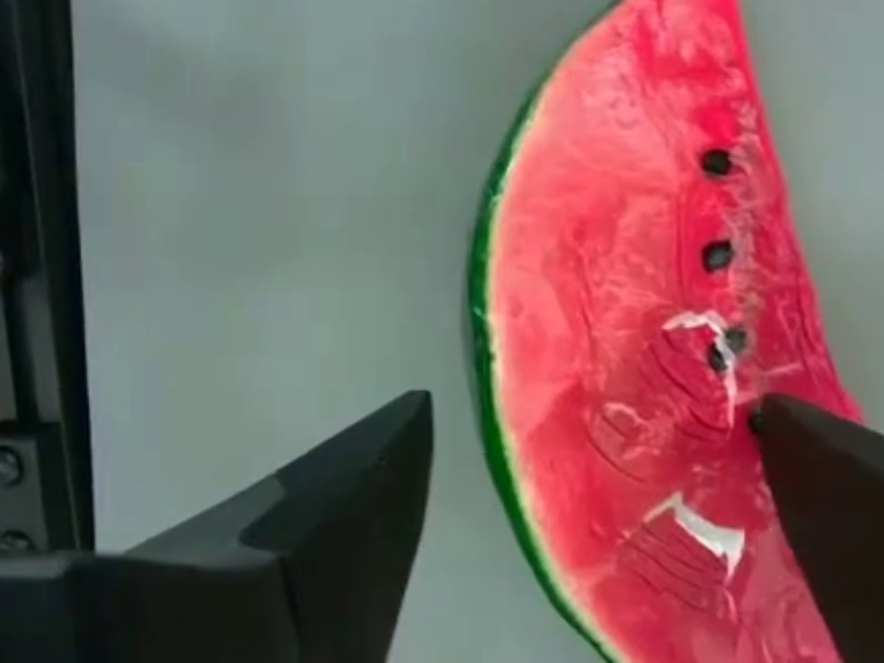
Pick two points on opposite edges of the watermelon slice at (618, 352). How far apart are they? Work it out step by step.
Actual span ~ 5.6 cm
Edges: (485, 392), (815, 295)
Apparent span = sqrt((815 - 485)**2 + (392 - 295)**2) = 344 px
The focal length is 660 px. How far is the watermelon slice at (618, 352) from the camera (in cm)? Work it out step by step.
Distance = focal length * actual span / apparent span = 660 * 5.6 / 344 = 10.7 cm
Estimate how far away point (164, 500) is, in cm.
16.4
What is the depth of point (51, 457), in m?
0.151
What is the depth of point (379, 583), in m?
0.082
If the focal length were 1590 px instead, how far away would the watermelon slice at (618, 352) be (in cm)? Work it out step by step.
Distance = focal length * actual span / apparent span = 1590 * 5.6 / 344 = 25.9 cm
